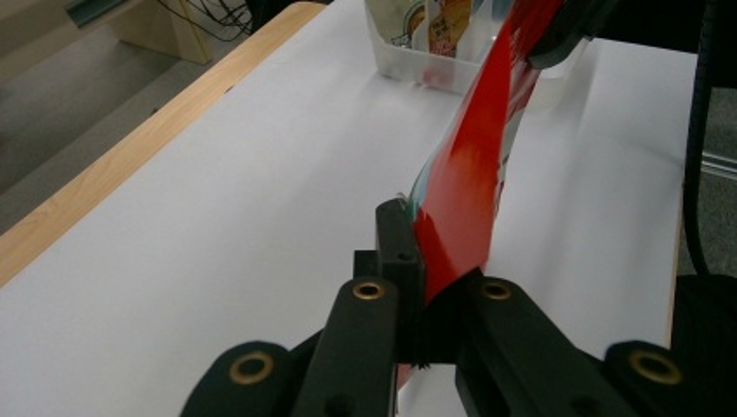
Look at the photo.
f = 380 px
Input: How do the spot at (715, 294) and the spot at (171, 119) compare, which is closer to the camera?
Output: the spot at (715, 294)
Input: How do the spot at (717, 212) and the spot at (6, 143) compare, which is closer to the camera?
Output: the spot at (717, 212)
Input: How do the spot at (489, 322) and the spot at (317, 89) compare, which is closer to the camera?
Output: the spot at (489, 322)
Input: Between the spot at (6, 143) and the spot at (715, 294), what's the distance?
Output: About 201.4 centimetres, straight-line.
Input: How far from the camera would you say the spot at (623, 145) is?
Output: 37.0 centimetres from the camera.
